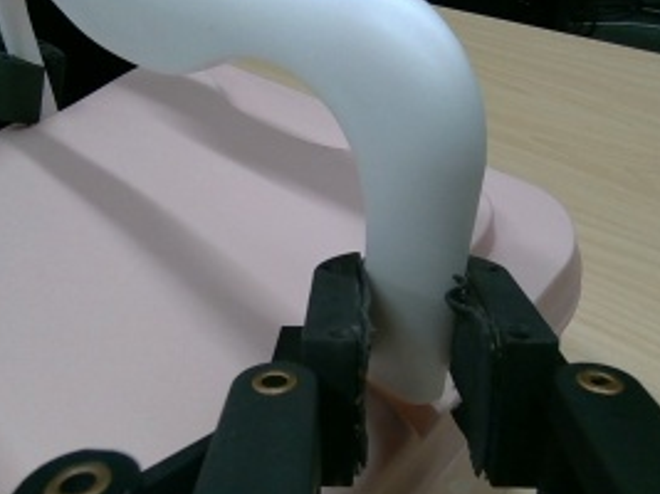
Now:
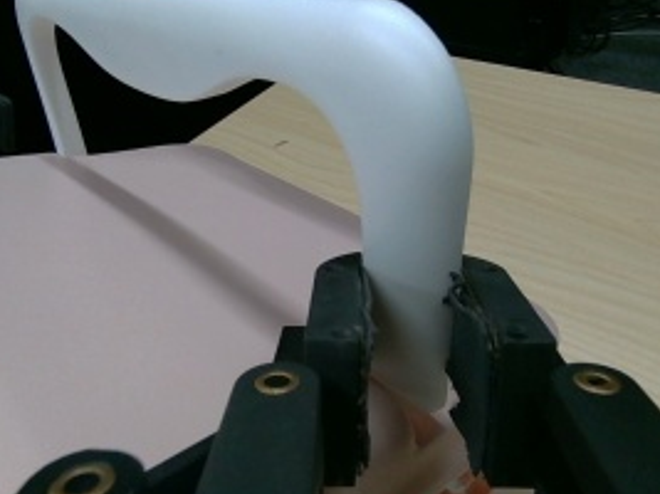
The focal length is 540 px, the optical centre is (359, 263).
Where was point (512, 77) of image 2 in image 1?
[506, 31]
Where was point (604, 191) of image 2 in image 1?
[596, 141]
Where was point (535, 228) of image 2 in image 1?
[524, 173]
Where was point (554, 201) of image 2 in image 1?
[545, 148]
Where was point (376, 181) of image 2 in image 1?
moved
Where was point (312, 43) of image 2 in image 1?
moved
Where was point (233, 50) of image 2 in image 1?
moved
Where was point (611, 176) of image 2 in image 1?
[604, 128]
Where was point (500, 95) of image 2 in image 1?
[493, 46]
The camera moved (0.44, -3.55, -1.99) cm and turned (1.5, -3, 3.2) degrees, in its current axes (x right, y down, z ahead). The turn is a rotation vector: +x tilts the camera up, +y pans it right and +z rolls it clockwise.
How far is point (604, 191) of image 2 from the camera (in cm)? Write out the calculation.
In image 1: (596, 141)
Lens distortion: small
With the camera's turn undone = (596, 141) rotated by (-1.5, 3, -3.2) degrees = (622, 139)
Shift in y = 139 - 191 = -52 px
Pixels from centre = 139 - 263 = -124 px
Depth = (focal length × move down - pixels from centre × move ahead) / shift = (540 × (-3.55) - (-124) × (-1.99)) / (-52) = (-1917 - 246.76) / (-52) = -2163.76 / (-52) = 41.6 cm
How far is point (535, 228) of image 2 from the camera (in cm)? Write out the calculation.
In image 1: (524, 173)
Lens distortion: small
With the camera's turn undone = (524, 173) rotated by (-1.5, 3, -3.2) degrees = (550, 176)
Shift in y = 176 - 228 = -52 px
Pixels from centre = 176 - 263 = -87 px
Depth = (focal length × move down - pixels from centre × move ahead) / shift = (540 × (-3.55) - (-87) × (-1.99)) / (-52) = (-1917 - 173.13) / (-52) = -2090.13 / (-52) = 40.2 cm
